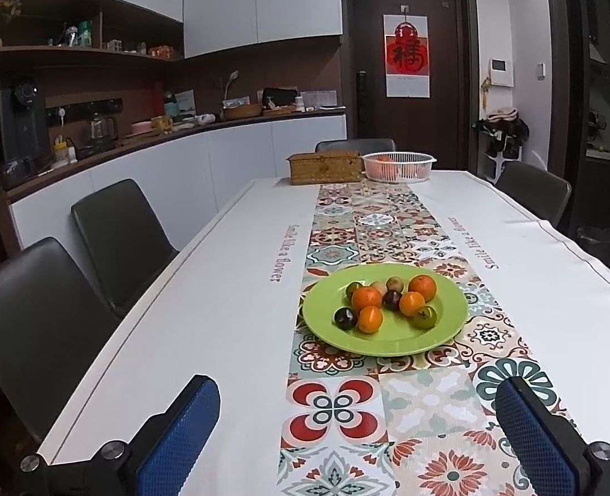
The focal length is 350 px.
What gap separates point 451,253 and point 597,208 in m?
2.068

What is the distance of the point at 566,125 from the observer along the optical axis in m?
1.542

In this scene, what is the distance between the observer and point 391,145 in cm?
147.6

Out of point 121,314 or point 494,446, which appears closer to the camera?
point 494,446

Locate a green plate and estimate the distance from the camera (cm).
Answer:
(434,333), 38.0 cm

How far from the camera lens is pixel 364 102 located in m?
2.422

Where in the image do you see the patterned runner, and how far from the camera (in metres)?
[339,490], 0.230 metres

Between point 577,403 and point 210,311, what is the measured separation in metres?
0.510

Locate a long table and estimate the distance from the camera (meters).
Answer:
(205, 293), 0.570 meters

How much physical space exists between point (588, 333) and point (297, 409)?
0.397 meters

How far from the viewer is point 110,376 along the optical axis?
38.9 centimetres

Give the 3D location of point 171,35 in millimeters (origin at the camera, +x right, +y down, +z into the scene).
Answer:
(-973, -1473, 1934)

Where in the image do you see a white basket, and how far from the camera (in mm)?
[398,166], 1124 mm

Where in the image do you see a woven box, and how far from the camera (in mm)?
(325, 167), 1205 mm

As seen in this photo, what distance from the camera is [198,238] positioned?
832mm

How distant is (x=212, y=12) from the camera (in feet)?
5.941

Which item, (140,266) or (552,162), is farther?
(552,162)

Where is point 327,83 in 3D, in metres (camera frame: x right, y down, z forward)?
(0.121, -1.149, 2.213)

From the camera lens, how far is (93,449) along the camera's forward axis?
278 millimetres

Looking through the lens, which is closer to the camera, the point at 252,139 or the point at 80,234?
the point at 80,234

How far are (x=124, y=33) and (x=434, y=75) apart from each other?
86.25 inches

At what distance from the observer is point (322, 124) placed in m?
2.086
